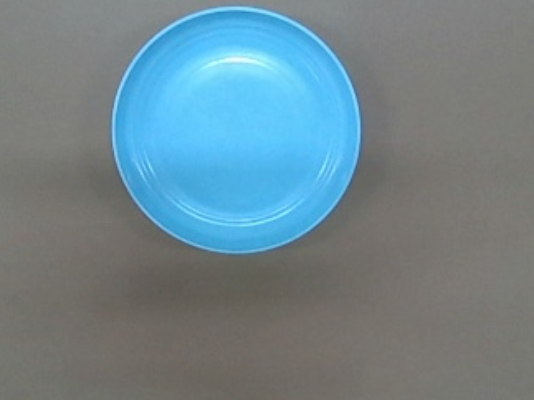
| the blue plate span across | 196 mm. |
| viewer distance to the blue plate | 525 mm. |
